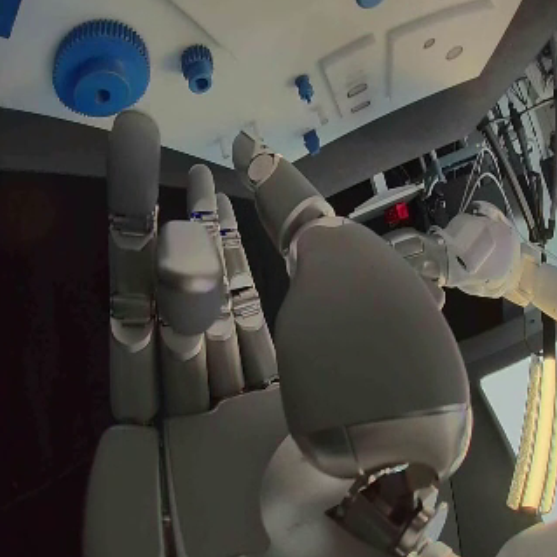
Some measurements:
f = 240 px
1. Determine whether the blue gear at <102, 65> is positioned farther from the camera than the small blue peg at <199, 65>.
No
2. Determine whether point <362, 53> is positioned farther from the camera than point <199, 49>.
Yes
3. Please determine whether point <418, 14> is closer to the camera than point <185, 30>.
No
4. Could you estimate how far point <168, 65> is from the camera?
~12.3 cm
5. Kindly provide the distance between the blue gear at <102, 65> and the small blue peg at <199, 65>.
~6.0 cm
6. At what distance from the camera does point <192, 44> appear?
~11.6 cm
